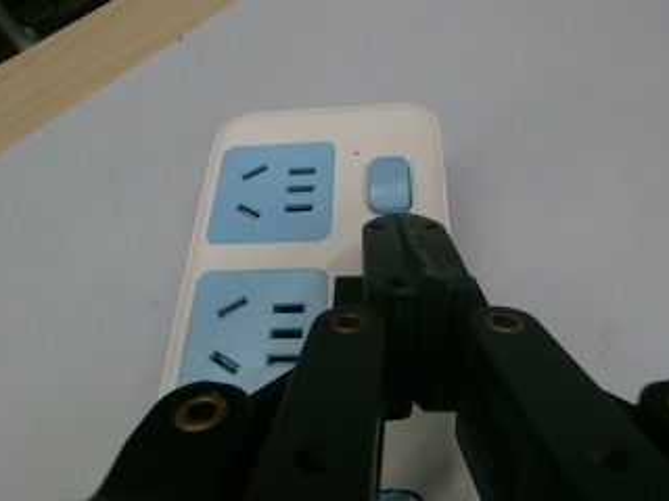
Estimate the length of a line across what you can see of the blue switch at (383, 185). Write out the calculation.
Real size ≈ 1.1 cm
Endpoints: (368, 185), (410, 185)
Apparent size = 410 − 368 = 42 px
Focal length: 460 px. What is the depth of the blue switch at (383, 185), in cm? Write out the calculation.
Distance from the camera = focal length × real size / apparent size = 460 × 1.1 / 42 = 12.0 cm
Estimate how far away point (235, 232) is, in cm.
12.4
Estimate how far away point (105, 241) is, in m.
0.163
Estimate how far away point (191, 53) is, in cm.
20.7
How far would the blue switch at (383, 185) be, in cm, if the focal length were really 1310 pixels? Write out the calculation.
Distance from the camera = focal length × real size / apparent size = 1310 × 1.1 / 42 = 34.3 cm
